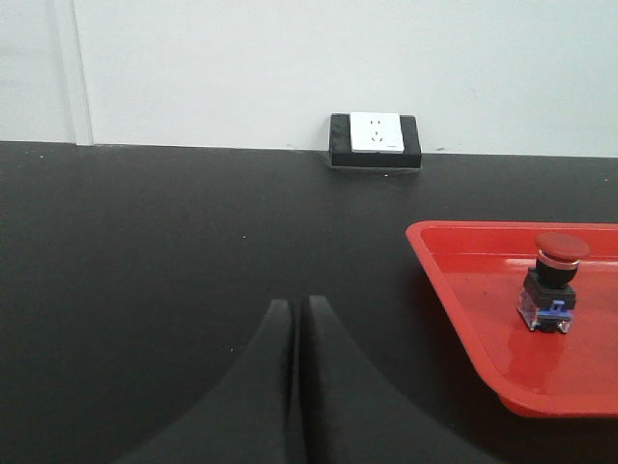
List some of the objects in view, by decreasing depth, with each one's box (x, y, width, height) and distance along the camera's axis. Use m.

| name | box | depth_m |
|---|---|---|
| white power outlet | [350, 112, 55, 42] | 0.787 |
| red plastic tray | [407, 221, 211, 196] | 0.477 |
| red emergency stop button | [536, 232, 54, 30] | 0.363 |

